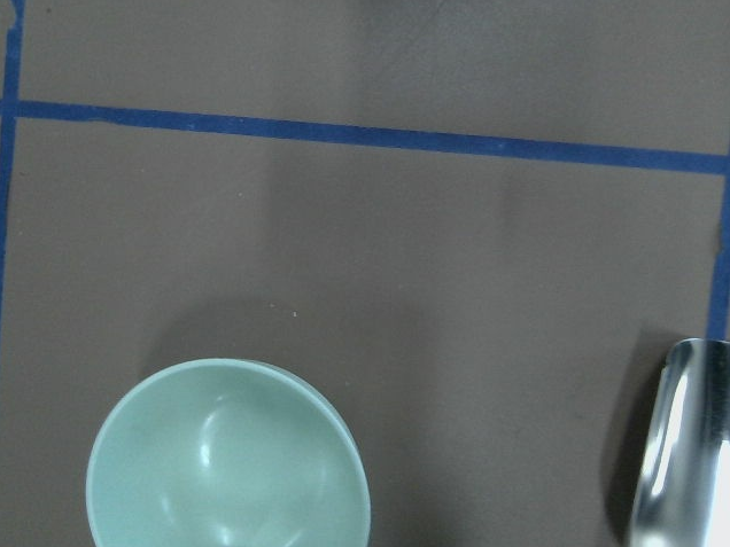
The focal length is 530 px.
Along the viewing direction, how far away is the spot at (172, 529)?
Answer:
28.9 cm
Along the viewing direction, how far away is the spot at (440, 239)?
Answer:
28.5 cm
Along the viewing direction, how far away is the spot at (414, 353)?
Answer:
29.0 cm
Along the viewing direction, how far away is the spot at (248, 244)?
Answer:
29.7 cm
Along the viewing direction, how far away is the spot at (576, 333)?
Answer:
28.0 cm
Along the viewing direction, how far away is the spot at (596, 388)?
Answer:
28.0 cm
